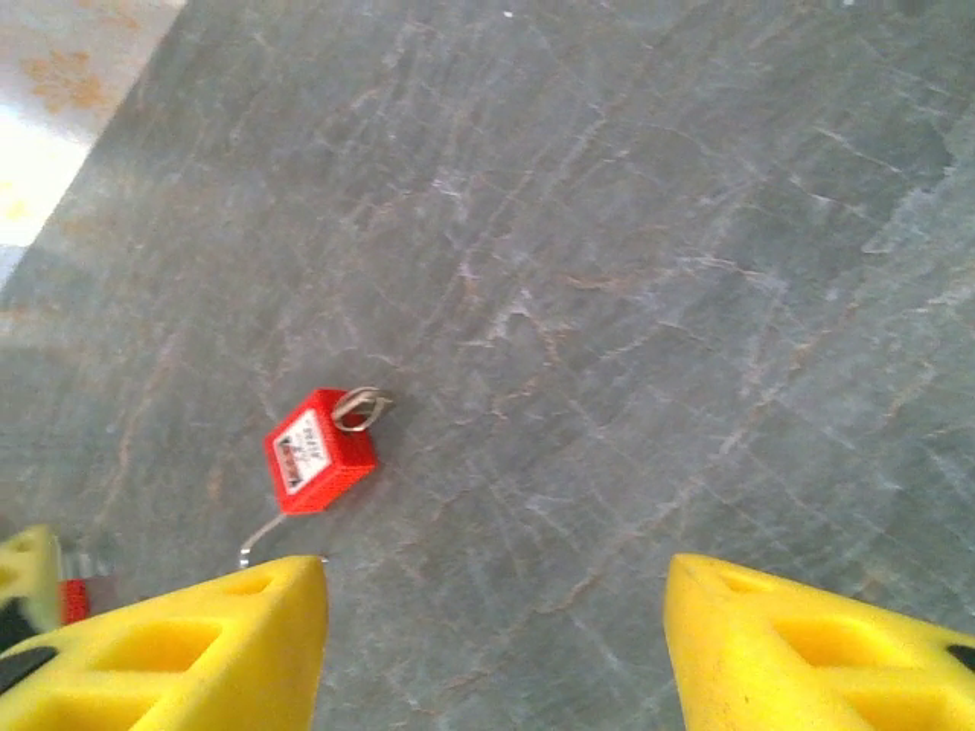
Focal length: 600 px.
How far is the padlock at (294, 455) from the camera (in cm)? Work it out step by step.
Actual size ≈ 4.1 cm
Edges: (274, 430), (331, 502)
Apparent size = √((331 − 274)² + (502 − 430)²) = 92 px
Distance = focal length × actual size / apparent size = 600 × 4.1 / 92 = 26.7 cm
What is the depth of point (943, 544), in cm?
14.4
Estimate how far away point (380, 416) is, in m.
0.256
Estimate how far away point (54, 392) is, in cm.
47.4
